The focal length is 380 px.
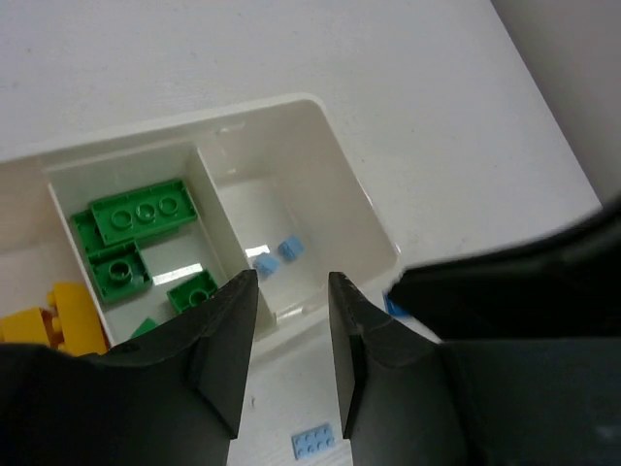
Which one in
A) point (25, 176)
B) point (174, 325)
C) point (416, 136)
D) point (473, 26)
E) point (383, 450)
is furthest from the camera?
point (473, 26)

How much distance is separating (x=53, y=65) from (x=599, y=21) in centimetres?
65.7

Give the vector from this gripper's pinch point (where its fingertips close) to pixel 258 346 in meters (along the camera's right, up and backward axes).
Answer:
(-0.022, -0.040, -0.048)

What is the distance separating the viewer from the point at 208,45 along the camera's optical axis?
0.36 metres

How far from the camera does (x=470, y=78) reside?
1.659 ft

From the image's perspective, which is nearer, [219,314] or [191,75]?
[219,314]

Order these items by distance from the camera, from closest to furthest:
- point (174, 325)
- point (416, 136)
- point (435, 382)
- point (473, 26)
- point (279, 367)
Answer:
point (435, 382) → point (174, 325) → point (279, 367) → point (416, 136) → point (473, 26)

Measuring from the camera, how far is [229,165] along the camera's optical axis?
0.29 m

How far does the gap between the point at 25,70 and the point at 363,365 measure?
348mm

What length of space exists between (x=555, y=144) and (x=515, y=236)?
0.20 meters

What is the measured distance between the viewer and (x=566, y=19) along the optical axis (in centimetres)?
54.8

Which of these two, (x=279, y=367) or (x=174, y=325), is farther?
(x=279, y=367)

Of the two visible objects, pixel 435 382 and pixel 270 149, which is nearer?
pixel 435 382

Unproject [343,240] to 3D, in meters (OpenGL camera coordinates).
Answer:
(0.024, -0.001, -0.288)

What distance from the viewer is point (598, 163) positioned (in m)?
0.56

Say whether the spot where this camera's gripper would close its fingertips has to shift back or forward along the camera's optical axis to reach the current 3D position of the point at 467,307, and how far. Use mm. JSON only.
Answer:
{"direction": "forward", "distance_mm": 23}

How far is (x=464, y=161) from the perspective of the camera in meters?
0.45

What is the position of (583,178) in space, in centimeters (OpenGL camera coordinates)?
(38.8, 8.6, -53.8)

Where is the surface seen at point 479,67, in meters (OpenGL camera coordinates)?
(0.232, 0.237, -0.522)

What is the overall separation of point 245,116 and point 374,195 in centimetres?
17.3

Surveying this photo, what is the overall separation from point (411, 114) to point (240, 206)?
24.3 centimetres

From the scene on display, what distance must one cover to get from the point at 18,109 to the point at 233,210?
170 millimetres

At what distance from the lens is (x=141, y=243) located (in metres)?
0.27

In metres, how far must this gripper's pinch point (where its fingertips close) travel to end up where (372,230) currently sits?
0.12

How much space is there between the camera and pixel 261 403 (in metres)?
0.28

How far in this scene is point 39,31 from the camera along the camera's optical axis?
29.9 cm

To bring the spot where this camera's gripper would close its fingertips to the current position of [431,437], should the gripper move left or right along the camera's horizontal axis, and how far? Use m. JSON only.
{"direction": "right", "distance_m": 0.019}
